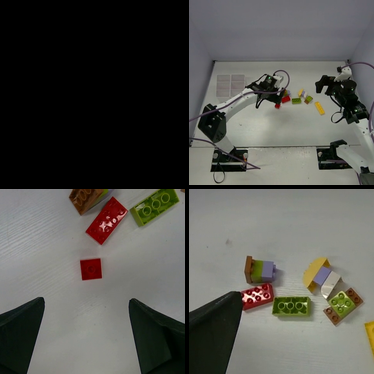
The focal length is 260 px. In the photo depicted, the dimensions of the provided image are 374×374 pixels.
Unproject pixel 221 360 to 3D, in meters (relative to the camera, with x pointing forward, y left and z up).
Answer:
(0.130, 0.028, -0.038)

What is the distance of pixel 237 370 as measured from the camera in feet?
1.512

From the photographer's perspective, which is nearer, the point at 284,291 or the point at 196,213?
the point at 284,291

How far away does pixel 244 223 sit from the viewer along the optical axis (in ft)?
1.865

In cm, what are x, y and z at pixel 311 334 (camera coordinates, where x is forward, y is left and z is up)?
(43.5, -5.2, -8.9)

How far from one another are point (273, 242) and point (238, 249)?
78 millimetres

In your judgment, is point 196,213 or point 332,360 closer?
point 332,360

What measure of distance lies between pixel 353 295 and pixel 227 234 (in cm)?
31.1

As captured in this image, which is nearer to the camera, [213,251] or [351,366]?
[351,366]

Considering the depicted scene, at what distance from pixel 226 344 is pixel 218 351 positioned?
0.033ft

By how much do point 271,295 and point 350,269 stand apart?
5.89 inches

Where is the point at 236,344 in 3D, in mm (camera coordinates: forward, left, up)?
(478, 79, -111)

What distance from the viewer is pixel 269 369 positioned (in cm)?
44.1

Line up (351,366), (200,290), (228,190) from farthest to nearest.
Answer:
(228,190) → (200,290) → (351,366)

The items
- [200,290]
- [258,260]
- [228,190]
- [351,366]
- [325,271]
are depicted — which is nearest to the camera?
[351,366]

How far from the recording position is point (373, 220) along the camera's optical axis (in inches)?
18.25

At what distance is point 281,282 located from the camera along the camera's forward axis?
0.488 meters

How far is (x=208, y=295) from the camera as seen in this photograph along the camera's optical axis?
53.5cm

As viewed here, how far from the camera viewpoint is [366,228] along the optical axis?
1.519 ft

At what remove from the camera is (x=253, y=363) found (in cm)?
45.5

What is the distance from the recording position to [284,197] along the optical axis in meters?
0.556

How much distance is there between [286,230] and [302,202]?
2.87 inches

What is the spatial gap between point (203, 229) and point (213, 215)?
0.039 metres
